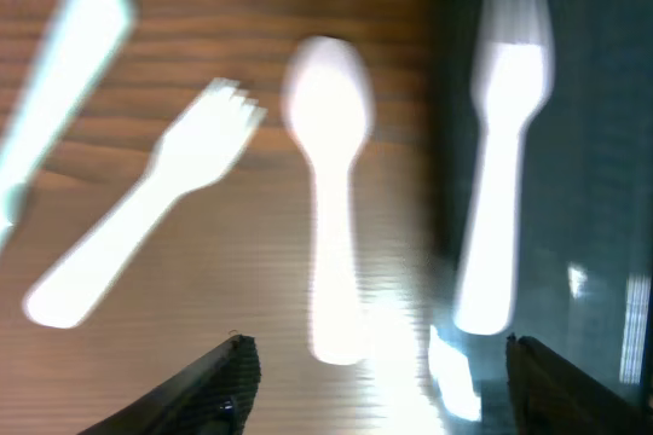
### For the TCP to reach the spoon at (328, 100), what translation is needed in the TCP frame?
Left by 21 millimetres, up by 42 millimetres and forward by 109 millimetres

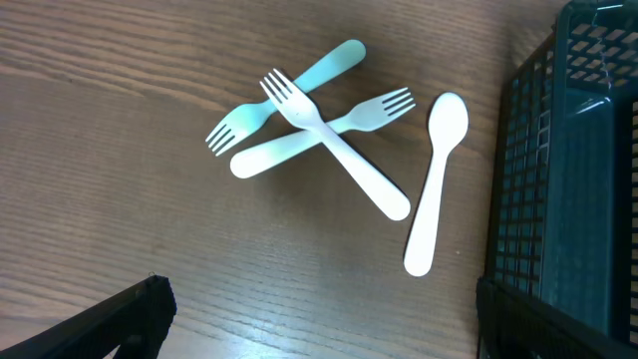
### For the TCP to reach the pale teal plastic fork at (246, 118), what translation is needed in the TCP frame?
Left by 61 millimetres, up by 0 millimetres and forward by 192 millimetres

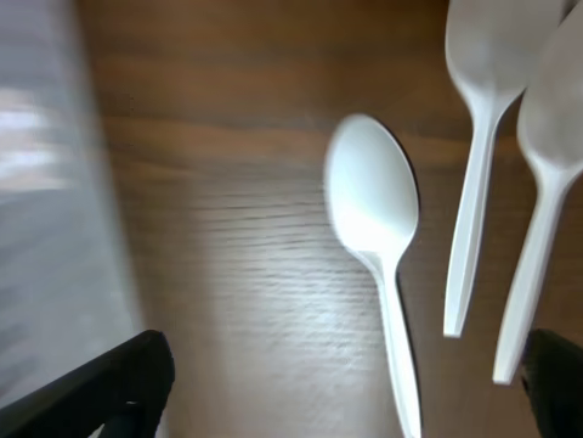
### For the TCP to reach the spoon at (372, 200), what translation is needed in the TCP frame?
Right by 13 millimetres, up by 8 millimetres and forward by 85 millimetres

